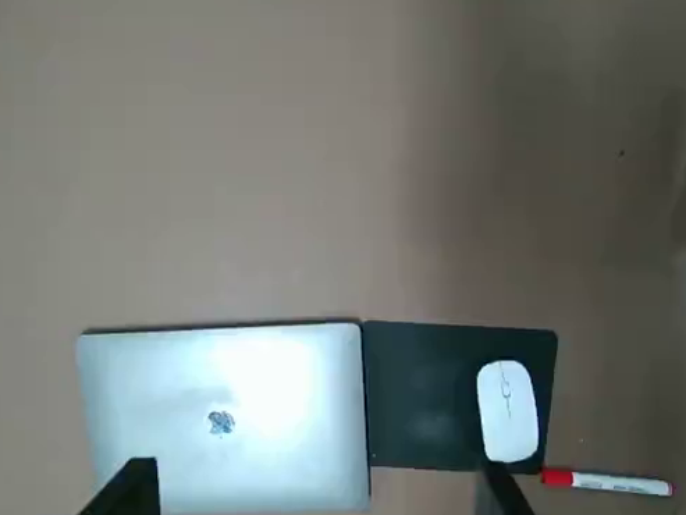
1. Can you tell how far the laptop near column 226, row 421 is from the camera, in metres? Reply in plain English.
Looking through the camera, the laptop near column 226, row 421 is about 0.572 m away.
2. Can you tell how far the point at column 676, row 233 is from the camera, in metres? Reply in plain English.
Looking through the camera, the point at column 676, row 233 is about 0.546 m away.
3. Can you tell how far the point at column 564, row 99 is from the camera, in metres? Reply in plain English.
Looking through the camera, the point at column 564, row 99 is about 0.537 m away.
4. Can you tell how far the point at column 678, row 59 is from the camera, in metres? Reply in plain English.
Looking through the camera, the point at column 678, row 59 is about 0.530 m away.
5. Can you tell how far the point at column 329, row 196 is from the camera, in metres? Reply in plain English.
Looking through the camera, the point at column 329, row 196 is about 0.555 m away.
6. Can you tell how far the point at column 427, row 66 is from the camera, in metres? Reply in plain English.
Looking through the camera, the point at column 427, row 66 is about 0.539 m away.
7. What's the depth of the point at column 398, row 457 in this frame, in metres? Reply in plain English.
In camera coordinates, the point at column 398, row 457 has a depth of 0.578 m.
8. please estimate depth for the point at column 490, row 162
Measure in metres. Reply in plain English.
In this image, the depth of the point at column 490, row 162 is roughly 0.546 m.
